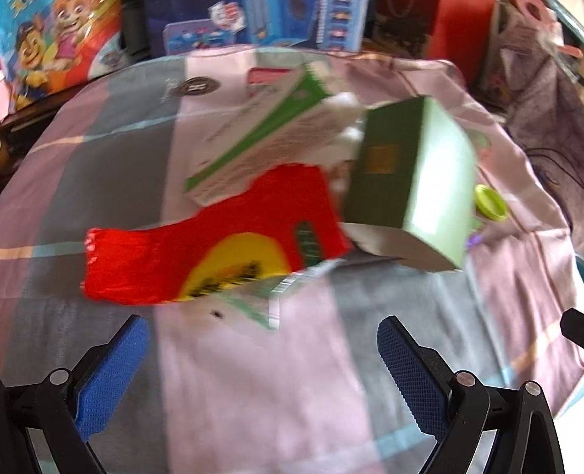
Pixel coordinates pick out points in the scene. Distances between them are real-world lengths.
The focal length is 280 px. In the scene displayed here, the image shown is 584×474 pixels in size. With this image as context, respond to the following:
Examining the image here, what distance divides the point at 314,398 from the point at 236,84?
0.484 m

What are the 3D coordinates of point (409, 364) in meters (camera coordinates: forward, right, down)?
(0.084, 0.041, 0.043)

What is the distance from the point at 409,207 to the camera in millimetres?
148

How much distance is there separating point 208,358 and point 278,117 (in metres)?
0.183

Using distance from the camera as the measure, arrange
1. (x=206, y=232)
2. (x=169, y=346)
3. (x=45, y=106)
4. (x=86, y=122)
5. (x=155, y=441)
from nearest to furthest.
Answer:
(x=155, y=441)
(x=169, y=346)
(x=206, y=232)
(x=86, y=122)
(x=45, y=106)

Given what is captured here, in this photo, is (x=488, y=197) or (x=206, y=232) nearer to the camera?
(x=206, y=232)

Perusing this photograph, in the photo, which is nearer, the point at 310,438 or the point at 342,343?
the point at 310,438

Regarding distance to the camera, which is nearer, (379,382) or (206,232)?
(379,382)

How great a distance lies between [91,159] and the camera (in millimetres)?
293

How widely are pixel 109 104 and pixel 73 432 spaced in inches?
20.89

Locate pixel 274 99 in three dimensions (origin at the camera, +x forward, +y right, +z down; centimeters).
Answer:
(21.4, -1.2, -11.4)

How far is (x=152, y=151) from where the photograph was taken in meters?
0.304

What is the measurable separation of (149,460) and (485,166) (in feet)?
1.748

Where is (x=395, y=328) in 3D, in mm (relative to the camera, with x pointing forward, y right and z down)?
(99, 40, 34)

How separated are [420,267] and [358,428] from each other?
137mm

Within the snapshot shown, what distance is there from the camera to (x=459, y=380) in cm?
6.6

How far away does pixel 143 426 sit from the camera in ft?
0.443

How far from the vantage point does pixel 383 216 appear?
161 millimetres

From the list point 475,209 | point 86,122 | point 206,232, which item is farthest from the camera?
point 86,122

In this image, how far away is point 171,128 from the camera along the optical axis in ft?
1.106

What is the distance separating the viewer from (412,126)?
0.159 m

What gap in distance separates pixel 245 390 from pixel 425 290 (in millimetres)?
167

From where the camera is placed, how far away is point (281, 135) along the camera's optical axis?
0.659 ft
